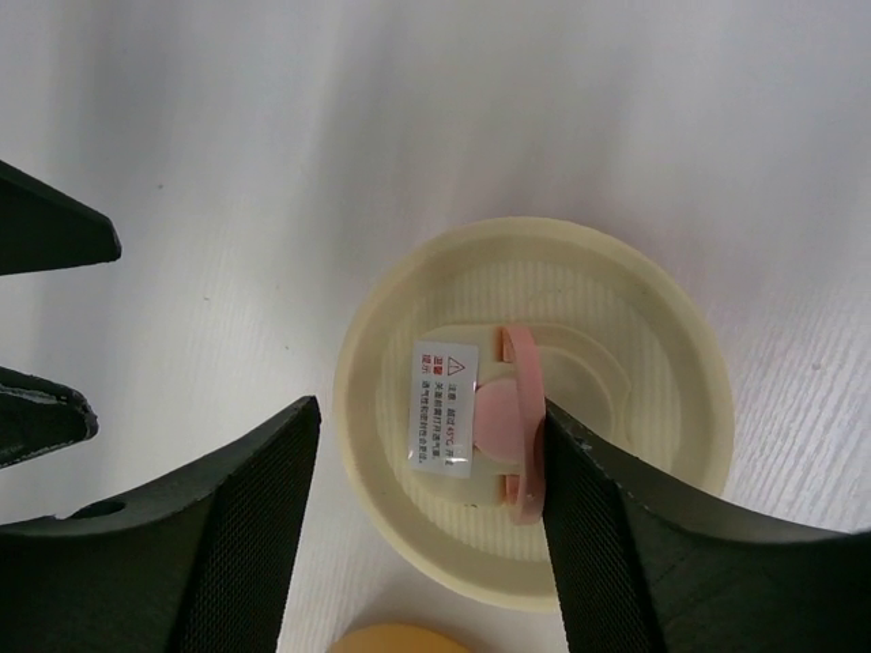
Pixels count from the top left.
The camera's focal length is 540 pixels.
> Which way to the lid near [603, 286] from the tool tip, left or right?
Going by the photo, right.
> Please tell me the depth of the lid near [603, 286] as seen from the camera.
The depth is 158 millimeters.
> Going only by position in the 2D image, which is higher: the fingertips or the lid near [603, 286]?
The lid near [603, 286] is higher in the 2D image.
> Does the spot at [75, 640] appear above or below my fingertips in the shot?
In the shot, the spot at [75, 640] is below the fingertips.
